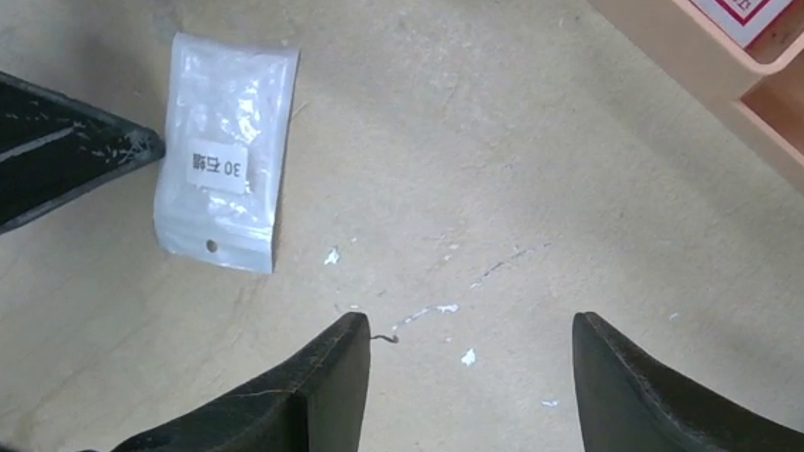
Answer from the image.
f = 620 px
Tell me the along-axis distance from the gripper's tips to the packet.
About 12.3 centimetres.
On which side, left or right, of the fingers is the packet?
That's left.
